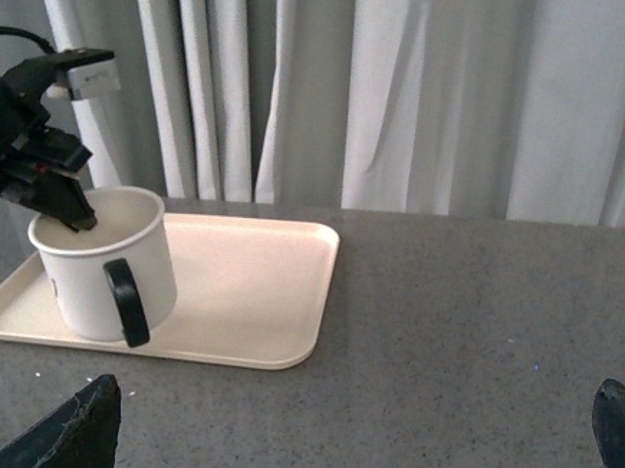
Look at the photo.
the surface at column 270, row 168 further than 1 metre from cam nope
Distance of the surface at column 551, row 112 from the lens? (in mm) 578 millimetres
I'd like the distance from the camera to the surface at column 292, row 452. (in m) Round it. 0.37 metres
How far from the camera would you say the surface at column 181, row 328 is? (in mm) 488 millimetres
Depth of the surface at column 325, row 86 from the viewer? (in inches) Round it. 25 inches
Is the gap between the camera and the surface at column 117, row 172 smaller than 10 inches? nope
